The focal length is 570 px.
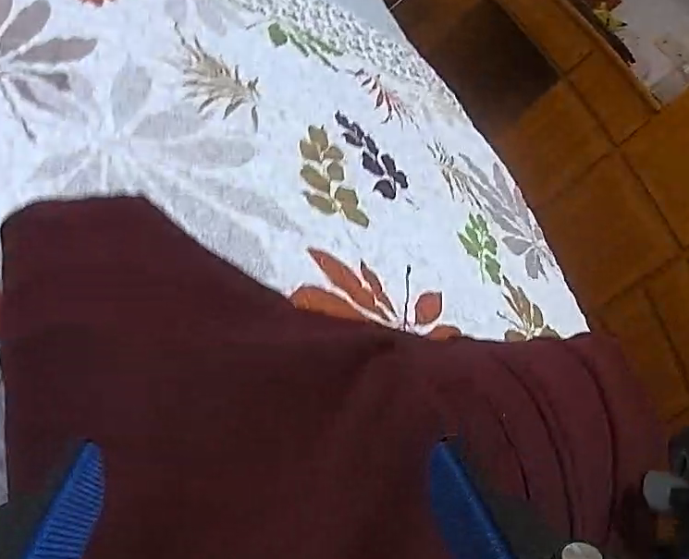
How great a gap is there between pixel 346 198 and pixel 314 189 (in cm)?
3.2

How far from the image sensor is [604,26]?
1.877 m

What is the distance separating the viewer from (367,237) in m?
0.425

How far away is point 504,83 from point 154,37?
182.2 centimetres

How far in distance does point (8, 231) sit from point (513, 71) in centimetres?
204.0

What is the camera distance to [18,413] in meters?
0.166

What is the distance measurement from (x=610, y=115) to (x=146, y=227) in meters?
1.657

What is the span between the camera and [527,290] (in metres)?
0.565

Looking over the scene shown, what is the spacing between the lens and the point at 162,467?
0.569ft

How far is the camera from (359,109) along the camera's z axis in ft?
1.779

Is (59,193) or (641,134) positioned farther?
(641,134)

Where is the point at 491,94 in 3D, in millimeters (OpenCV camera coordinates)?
(568, -692, 2024)

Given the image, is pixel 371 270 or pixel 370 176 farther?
pixel 370 176

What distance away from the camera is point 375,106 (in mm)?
566

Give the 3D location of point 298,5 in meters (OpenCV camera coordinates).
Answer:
(-0.048, -0.338, 0.641)

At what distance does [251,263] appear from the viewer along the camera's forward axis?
328mm

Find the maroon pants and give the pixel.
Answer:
(265,460)

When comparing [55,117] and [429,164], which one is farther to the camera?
[429,164]
